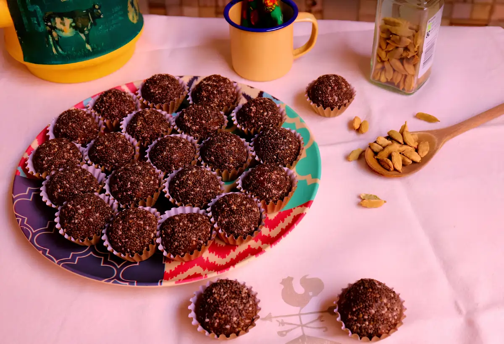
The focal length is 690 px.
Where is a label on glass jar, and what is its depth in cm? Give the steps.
Position in the image: (430, 42)
Endpoints: (419, 77), (441, 6)
Span in pixels = sqrt((441 - 419)^2 + (77 - 6)^2) = 74 px
Physical span: about 5.6 cm
Depth = focal length * physical span / span in pixels = 690 * 5.6 / 74 = 52.2 cm
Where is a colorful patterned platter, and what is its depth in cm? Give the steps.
Position in the image: (156, 265)
Endpoints: (30, 242), (315, 194)
Span in pixels = sqrt((315 - 30)^2 + (242 - 194)^2) = 289 px
Physical span: about 18.5 cm
Depth = focal length * physical span / span in pixels = 690 * 18.5 / 289 = 44.2 cm
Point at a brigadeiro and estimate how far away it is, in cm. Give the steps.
Position in the image: (224, 308)
Endpoints: (191, 309), (259, 308)
Span in pixels = sqrt((259 - 191)^2 + (309 - 308)^2) = 68 px
Physical span: about 4.0 cm
Depth = focal length * physical span / span in pixels = 690 * 4.0 / 68 = 40.6 cm
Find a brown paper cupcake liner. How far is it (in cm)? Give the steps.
Position in the image: (213, 334)
Endpoints: (188, 308), (259, 316)
Span in pixels = sqrt((259 - 188)^2 + (316 - 308)^2) = 71 px
Physical span: about 4.3 cm
Depth = focal length * physical span / span in pixels = 690 * 4.3 / 71 = 41.8 cm
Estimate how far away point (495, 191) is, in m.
0.478
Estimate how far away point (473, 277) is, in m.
0.433
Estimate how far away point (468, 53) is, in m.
0.594
